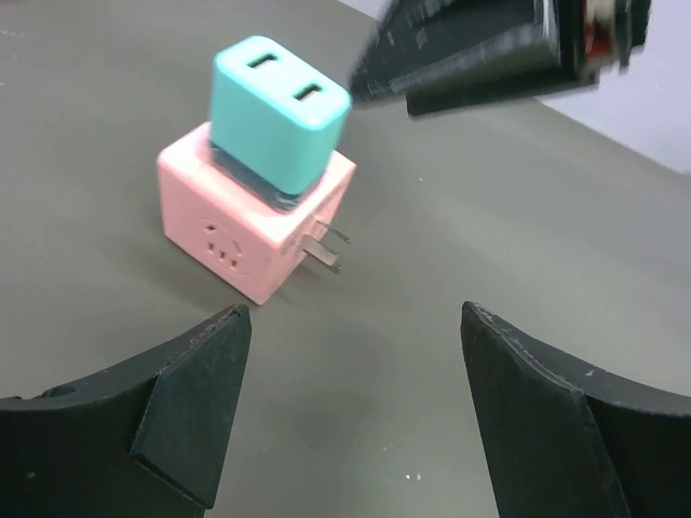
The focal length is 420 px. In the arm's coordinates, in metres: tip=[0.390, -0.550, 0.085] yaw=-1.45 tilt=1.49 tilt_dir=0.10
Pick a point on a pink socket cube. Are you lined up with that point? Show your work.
Pink socket cube: at (251, 243)
Going straight down, the gripper lands at: (319, 371)
Gap right in the image ≈ -0.040 m
Gap up in the image ≈ 0.030 m
Image right, in the arm's axes = (cos(yaw), sin(yaw)) = (cos(-1.45), sin(-1.45)) = (0.121, -0.993)
Image up, in the arm's axes = (-sin(yaw), cos(yaw)) = (0.993, 0.121)
Move = gap right · image right + gap up · image up = -0.040 · (0.121, -0.993) + 0.030 · (0.993, 0.121) = (0.025, 0.043) m
New position = tip + move = (0.390, -0.550) + (0.025, 0.043) = (0.415, -0.507) m
Distance to move = √(0.025² + 0.043²) = 0.050 m
Lined up (within 0.02 m)? 0.050 ≥ 0.02, so no
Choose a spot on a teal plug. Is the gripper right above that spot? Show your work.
Teal plug: at (276, 112)
Going straight down, the gripper lands at: (319, 371)
Gap right in the image ≈ -0.038 m
Gap up in the image ≈ 0.039 m
Image right, in the arm's axes = (cos(yaw), sin(yaw)) = (cos(-1.45), sin(-1.45)) = (0.121, -0.993)
Image up, in the arm's axes = (-sin(yaw), cos(yaw)) = (0.993, 0.121)
Move = gap right · image right + gap up · image up = -0.038 · (0.121, -0.993) + 0.039 · (0.993, 0.121) = (0.034, 0.042) m
New position = tip + move = (0.390, -0.550) + (0.034, 0.042) = (0.424, -0.508) m
Distance to move = √(0.034² + 0.042²) = 0.054 m
Lined up (within 0.02 m)? 0.054 ≥ 0.02, so no
